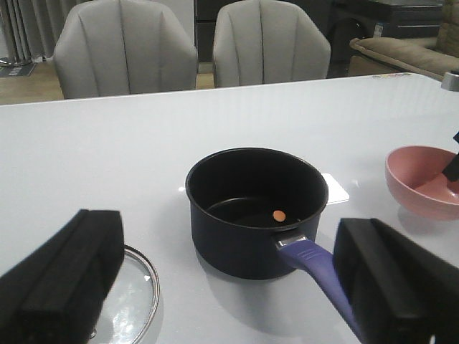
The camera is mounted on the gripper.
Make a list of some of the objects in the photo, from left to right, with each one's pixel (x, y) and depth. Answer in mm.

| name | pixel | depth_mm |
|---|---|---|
| gray upholstered chair | [104, 47] | 1256 |
| glass pot lid | [128, 311] | 369 |
| black pot | [239, 198] | 525 |
| gray upholstered chair | [256, 41] | 1396 |
| small orange object | [279, 216] | 494 |
| brown sofa | [430, 56] | 1536 |

